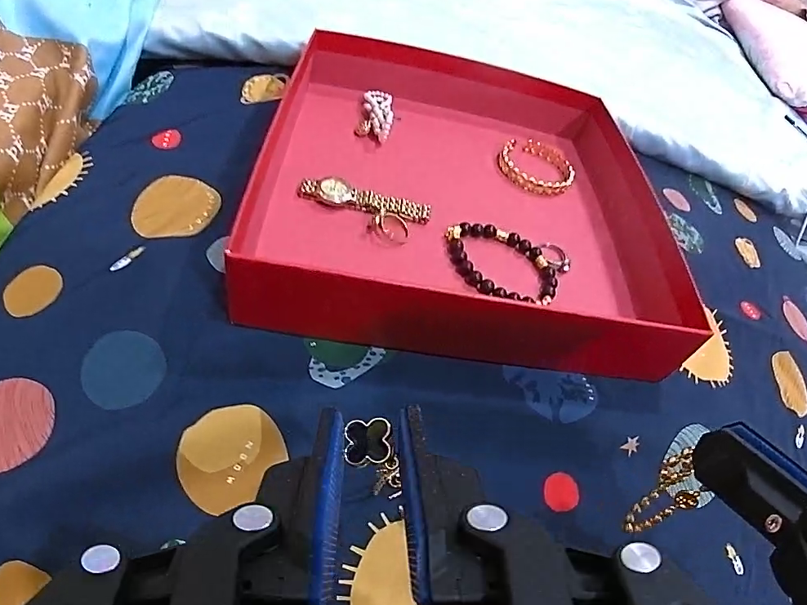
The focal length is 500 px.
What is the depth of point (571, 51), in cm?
45.6
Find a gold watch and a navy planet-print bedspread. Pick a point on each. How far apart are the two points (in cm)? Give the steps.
Gold watch: at (357, 196), depth ≈ 29.3 cm
Navy planet-print bedspread: at (108, 366), depth ≈ 20.4 cm
Gap in the image plane ≈ 14.3 cm
Depth gap = 29.3 − 20.4 = 8.9 cm
Total distance = √(gap in the image plane² + depth gap²) = √(14.3² + 8.9²) = 16.8 cm
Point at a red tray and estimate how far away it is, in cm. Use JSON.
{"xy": [451, 333], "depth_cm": 22.1}
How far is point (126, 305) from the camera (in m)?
0.225
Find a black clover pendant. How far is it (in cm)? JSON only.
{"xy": [371, 437], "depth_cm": 12.7}
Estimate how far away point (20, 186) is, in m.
0.253
